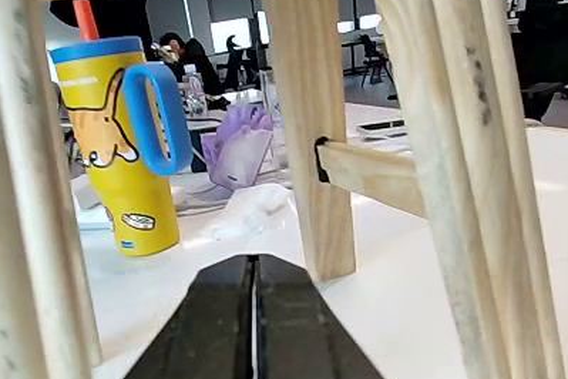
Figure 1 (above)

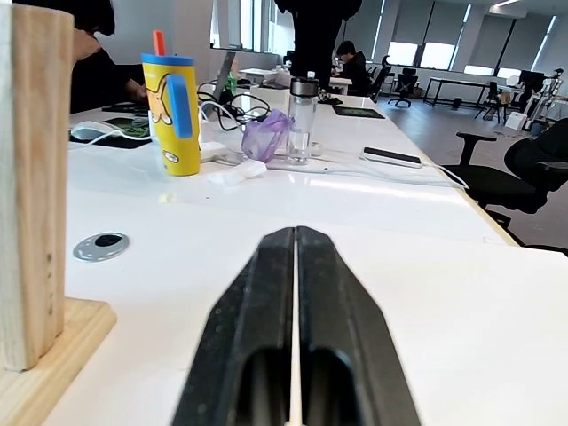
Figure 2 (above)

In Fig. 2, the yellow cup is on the left.
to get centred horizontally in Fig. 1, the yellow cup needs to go right.
